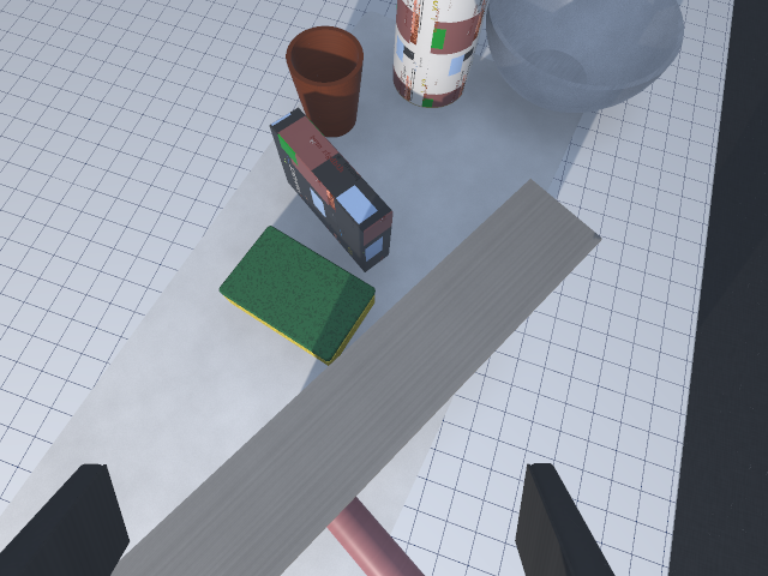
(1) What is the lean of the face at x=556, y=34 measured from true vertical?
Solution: 51 degrees.
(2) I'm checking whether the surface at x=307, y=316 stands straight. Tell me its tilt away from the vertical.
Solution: 90 degrees.
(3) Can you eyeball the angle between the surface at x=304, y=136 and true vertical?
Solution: 90 degrees.
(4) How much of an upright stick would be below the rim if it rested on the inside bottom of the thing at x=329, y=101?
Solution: 2 inches.
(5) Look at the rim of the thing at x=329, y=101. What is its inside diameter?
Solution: 2 inches.
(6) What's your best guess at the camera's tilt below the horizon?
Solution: 71 degrees.
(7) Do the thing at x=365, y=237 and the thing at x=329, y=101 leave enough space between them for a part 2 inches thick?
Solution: No.
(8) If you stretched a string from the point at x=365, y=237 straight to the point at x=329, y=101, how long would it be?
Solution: 5 inches.
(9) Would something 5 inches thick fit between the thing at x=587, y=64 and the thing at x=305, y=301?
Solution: Yes.
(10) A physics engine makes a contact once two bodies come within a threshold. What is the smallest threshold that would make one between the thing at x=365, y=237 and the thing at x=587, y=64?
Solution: 6 inches.
